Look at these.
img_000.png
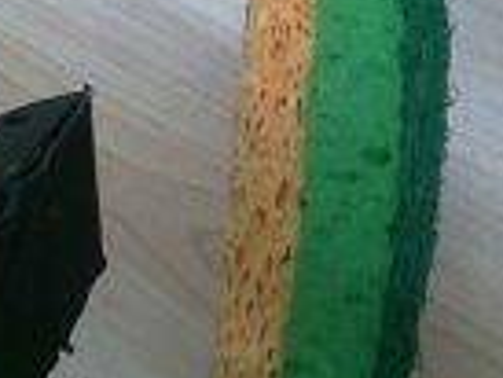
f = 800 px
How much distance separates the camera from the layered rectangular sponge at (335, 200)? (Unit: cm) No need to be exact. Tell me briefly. 11 centimetres from the camera.
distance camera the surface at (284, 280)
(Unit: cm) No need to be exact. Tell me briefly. About 11 centimetres from the camera.
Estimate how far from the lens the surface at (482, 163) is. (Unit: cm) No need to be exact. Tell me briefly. The camera is 20 centimetres from the surface at (482, 163).
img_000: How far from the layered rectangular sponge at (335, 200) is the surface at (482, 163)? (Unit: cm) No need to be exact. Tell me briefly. Straight line: 10 centimetres.
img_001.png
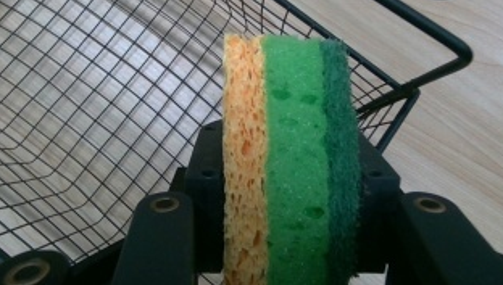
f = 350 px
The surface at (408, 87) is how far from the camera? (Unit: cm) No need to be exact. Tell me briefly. Estimated at 14 centimetres.
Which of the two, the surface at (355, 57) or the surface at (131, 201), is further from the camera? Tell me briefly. The surface at (131, 201) is farther.
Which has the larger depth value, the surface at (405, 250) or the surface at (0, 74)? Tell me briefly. That would be the surface at (0, 74).
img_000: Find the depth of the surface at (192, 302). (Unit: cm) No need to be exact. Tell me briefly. It's 20 centimetres away.
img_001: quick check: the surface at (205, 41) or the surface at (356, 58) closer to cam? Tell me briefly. The surface at (356, 58) is closest.
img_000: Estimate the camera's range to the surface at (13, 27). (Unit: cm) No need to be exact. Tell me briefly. Approximately 21 centimetres.
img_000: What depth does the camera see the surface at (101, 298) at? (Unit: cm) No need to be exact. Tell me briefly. About 21 centimetres from the camera.
